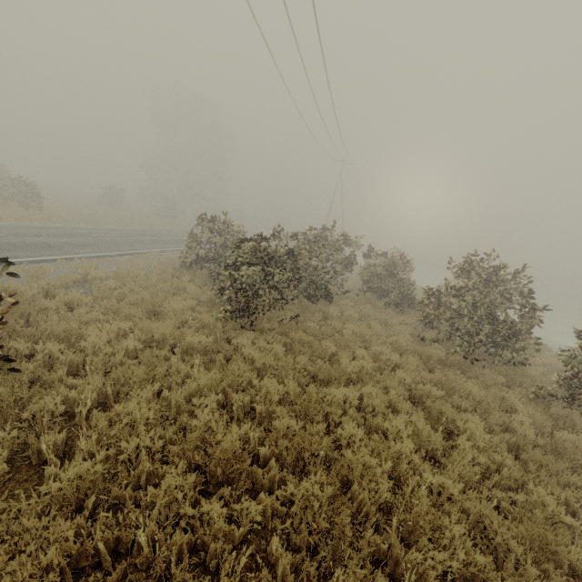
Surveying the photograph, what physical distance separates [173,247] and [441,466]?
59.8 ft

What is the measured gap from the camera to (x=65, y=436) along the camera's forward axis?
156 inches

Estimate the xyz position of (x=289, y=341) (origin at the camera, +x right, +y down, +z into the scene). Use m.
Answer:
(-0.04, 1.46, 8.42)

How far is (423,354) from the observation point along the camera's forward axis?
30.2 ft

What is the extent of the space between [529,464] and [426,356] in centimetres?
443

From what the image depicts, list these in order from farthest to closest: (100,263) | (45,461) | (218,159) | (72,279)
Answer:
(218,159) > (100,263) > (72,279) > (45,461)

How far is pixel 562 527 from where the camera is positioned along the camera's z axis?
13.9 feet

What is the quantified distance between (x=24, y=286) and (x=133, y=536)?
25.7ft

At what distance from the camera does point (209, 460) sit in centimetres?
380

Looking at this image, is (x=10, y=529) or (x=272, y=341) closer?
(x=10, y=529)

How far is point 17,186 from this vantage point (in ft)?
69.9

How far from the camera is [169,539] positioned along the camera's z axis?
9.85 ft

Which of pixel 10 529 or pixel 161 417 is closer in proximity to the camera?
pixel 10 529

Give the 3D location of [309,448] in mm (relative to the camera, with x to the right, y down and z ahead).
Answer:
(276, 2332, 4301)

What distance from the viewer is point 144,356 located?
6031mm

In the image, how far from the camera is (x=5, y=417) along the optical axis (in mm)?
4031

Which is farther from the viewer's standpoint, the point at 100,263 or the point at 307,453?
the point at 100,263

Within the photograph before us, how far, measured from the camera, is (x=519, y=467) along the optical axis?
515 centimetres

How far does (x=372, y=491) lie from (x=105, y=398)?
4.54 metres

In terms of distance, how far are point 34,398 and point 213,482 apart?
2.76m

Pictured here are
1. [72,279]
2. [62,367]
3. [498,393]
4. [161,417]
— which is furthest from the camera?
[72,279]

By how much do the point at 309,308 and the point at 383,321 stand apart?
11.4 ft
